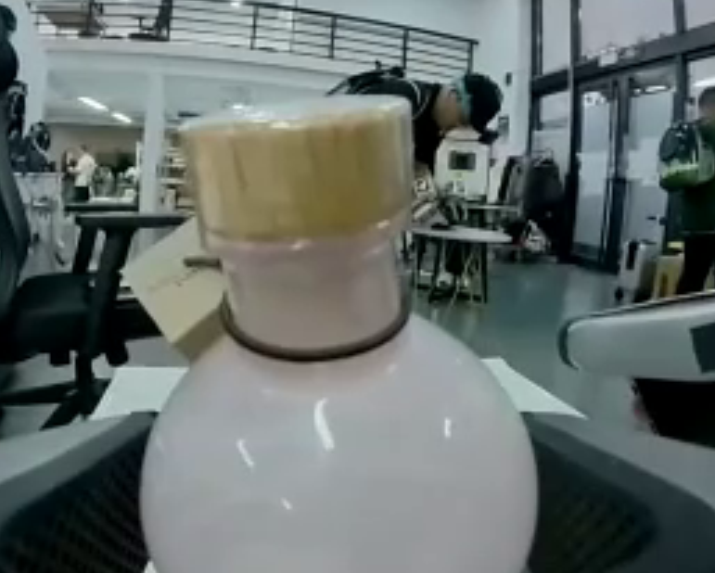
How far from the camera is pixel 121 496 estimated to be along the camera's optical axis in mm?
66

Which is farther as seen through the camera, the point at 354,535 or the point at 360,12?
the point at 360,12

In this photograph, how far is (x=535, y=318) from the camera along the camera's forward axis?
2.889 m

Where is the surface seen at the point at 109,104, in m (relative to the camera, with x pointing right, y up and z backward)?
(-3.527, 2.514, -5.001)

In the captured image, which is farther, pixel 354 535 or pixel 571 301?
pixel 571 301

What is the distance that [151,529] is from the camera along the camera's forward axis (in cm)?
6.1

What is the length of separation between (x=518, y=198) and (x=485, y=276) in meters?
2.683

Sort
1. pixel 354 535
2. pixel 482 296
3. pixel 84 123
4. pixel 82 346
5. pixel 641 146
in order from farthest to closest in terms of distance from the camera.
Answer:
pixel 84 123 → pixel 641 146 → pixel 482 296 → pixel 82 346 → pixel 354 535

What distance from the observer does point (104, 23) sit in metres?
4.705

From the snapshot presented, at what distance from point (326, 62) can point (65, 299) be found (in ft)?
18.224

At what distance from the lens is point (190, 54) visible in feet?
16.142

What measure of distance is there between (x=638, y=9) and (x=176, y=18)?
6.134 meters

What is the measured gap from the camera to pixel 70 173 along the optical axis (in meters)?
5.061

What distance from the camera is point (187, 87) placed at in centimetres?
505.0

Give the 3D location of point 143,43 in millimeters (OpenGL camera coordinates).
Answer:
(-2914, 3248, -4658)

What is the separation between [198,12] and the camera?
4956 mm

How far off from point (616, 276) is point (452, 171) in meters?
2.921

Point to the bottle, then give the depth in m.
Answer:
[338, 493], 0.052 m
